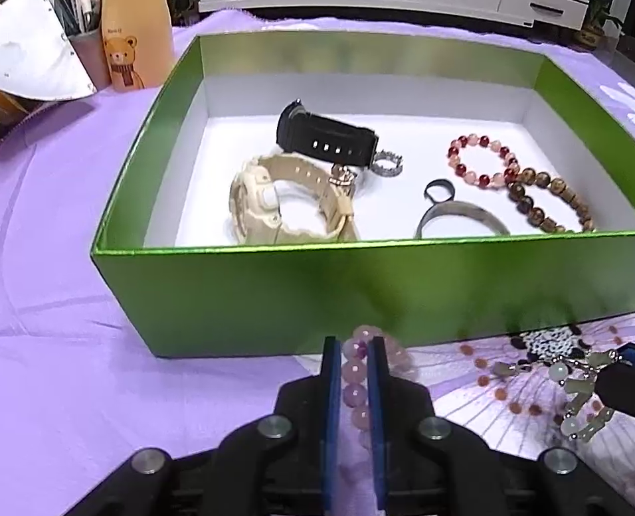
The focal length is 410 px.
Operator: Looking at this photo, what's the depth of the bear-printed bottle at pixel (136, 23), in meters? Roughly is fine. Tell me briefly.
Robot: 0.30 m.
Operator: distance camera the pen cup at pixel (85, 42)
(Unit: meters) Roughly is fine. Tell me briefly.
Robot: Maybe 0.31 m.
Operator: I need to know: is the black watch at pixel (325, 136) over 0.5 m from the camera? Answer yes or no.
Robot: no
Operator: In terms of distance to the camera, which is greater: the purple flowered cloth at pixel (53, 355) or the green box at pixel (398, 282)? Tell me briefly.
Robot: I think the purple flowered cloth.
Operator: What depth would a depth sensor at the camera report for point (465, 239), in meters? Roughly is fine. Tell me briefly.
Robot: Close to 0.13 m.
Operator: Which one is closer to the lens, point (410, 489) or point (179, 256), in this image? Tell me briefly.
Robot: Going with point (410, 489).
